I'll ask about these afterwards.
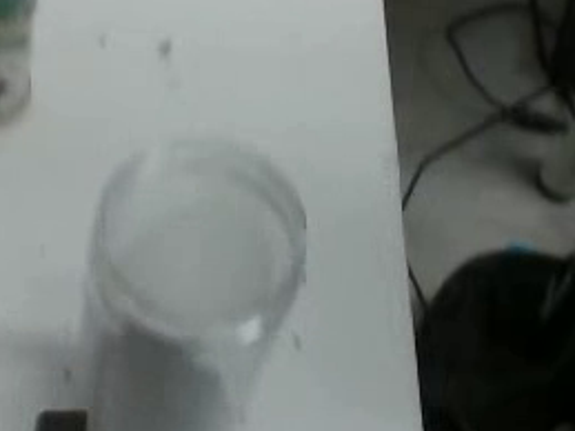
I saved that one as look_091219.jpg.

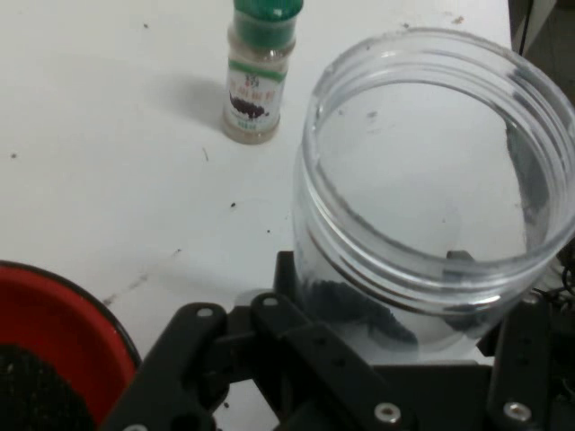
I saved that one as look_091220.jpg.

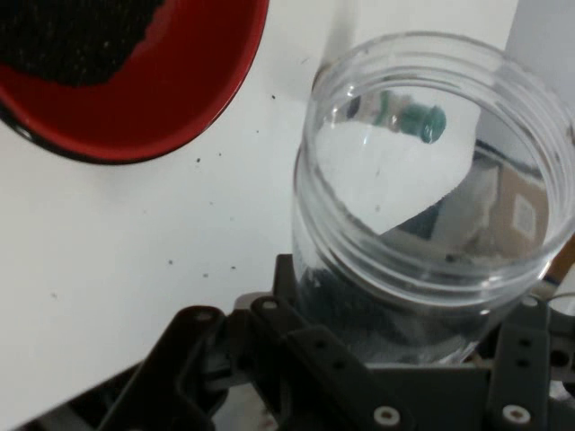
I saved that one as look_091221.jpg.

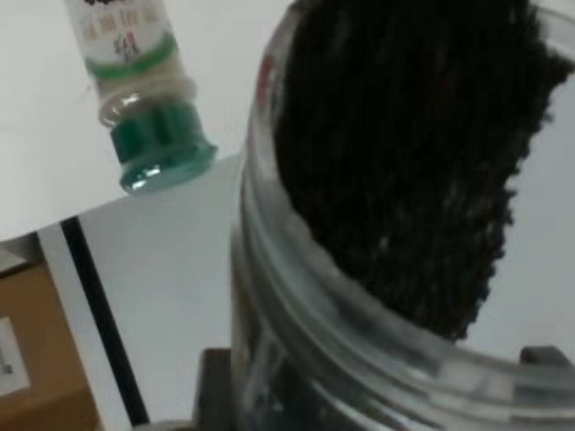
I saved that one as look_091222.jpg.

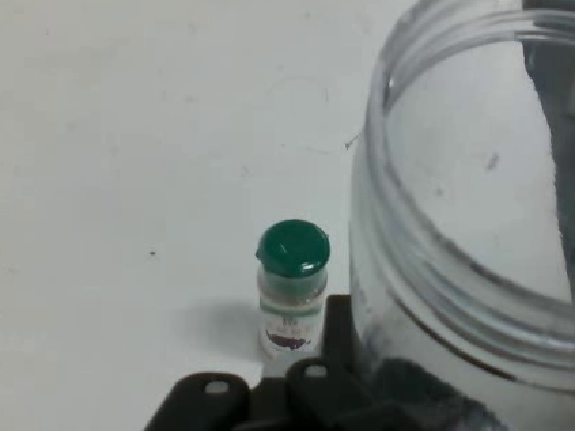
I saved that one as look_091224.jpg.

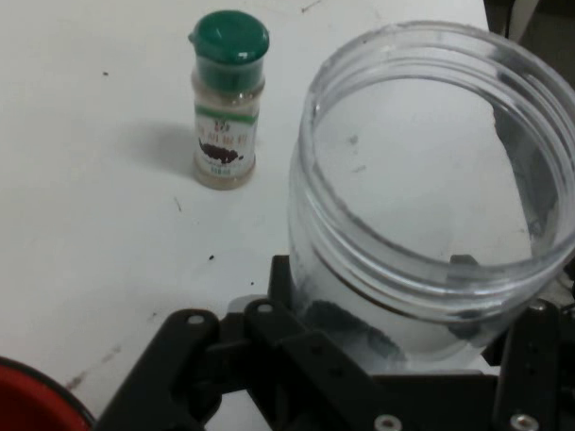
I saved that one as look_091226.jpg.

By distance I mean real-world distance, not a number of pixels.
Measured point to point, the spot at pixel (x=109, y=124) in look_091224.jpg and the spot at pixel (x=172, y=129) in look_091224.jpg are five centimetres apart.
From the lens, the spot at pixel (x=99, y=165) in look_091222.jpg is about seventy-one centimetres away.
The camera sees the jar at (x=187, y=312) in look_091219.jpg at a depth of thirty-eight centimetres.
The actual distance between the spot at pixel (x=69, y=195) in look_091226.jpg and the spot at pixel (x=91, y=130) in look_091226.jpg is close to five centimetres.
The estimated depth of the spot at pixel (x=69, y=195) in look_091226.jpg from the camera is thirty-three centimetres.
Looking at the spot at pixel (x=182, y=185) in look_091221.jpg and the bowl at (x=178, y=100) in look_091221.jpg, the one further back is the spot at pixel (x=182, y=185) in look_091221.jpg.
